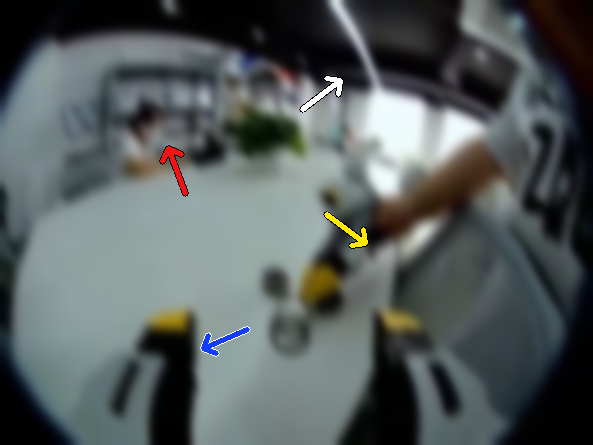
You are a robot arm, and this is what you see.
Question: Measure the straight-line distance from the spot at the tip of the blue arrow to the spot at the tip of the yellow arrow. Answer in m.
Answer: Straight line: 0.231 m.

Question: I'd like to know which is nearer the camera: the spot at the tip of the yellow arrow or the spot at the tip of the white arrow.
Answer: I'd say the spot at the tip of the yellow arrow.

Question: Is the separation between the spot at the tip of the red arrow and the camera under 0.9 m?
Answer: no

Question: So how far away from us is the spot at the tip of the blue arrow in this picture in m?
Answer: Looks like 0.177 m.

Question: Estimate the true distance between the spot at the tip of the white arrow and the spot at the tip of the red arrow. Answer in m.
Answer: Somewhere around 4.726 m.

